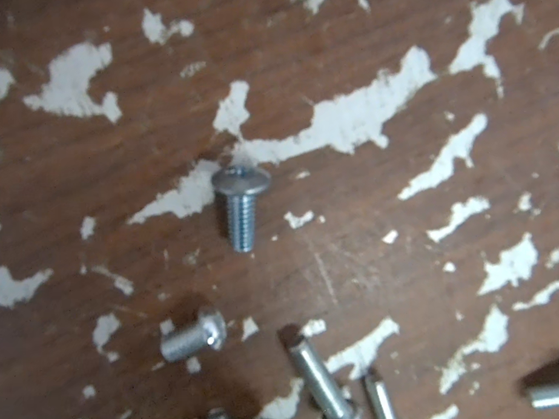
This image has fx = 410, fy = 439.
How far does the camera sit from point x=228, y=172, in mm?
Approximately 77 millimetres.
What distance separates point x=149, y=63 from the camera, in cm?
Approximately 7.4 centimetres.
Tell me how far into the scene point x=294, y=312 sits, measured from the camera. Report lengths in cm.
Approximately 9.3 centimetres.
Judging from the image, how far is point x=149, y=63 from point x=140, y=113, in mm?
Approximately 9 millimetres.
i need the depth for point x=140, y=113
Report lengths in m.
Approximately 0.075 metres.
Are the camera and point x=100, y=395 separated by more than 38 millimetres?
Yes.
